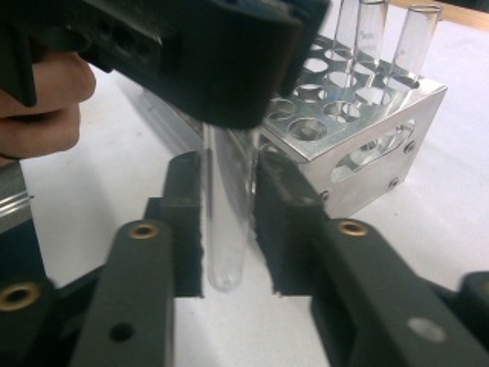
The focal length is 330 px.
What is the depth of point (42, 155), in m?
0.150
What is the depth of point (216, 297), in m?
0.188
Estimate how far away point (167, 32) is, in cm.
6.1
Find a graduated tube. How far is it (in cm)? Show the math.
Pixel: (413, 45)
Edges: (401, 37), (429, 45)
Size in the image = √((429 − 401)² + (45 − 37)²) = 29 px
Real size ≈ 1.4 cm
Depth = focal length × real size ÷ size in the image = 330 × 1.4 ÷ 29 = 15.9 cm
